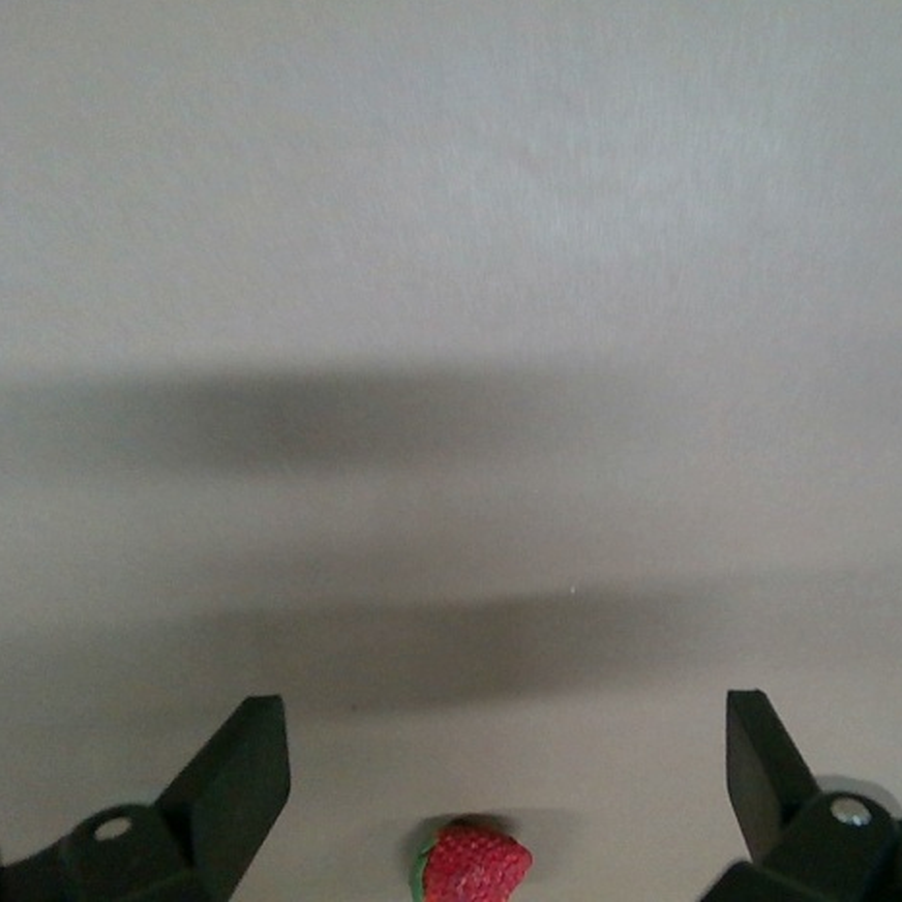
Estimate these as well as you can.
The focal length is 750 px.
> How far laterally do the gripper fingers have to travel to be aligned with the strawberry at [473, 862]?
Left by 1.5 centimeters.
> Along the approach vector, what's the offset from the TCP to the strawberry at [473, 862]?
Roughly 5.4 centimeters.
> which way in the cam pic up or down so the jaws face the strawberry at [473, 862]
Down.
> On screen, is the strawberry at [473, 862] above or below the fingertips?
Below.
